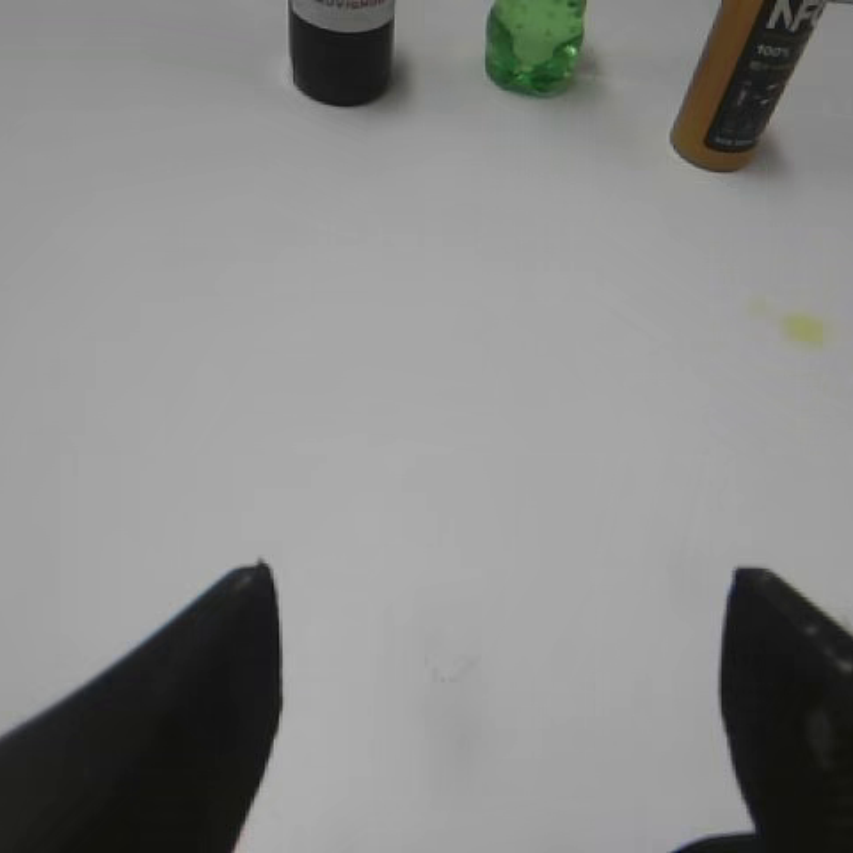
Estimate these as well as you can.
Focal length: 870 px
> If you sort the green soda bottle @ x=535, y=36 and the wine bottle @ x=342, y=39 by x ascending, which is at index 0, the green soda bottle @ x=535, y=36 or the wine bottle @ x=342, y=39?
the wine bottle
> Is the green soda bottle @ x=535, y=36's pixel column index in the image higher than the wine bottle @ x=342, y=39's?
yes
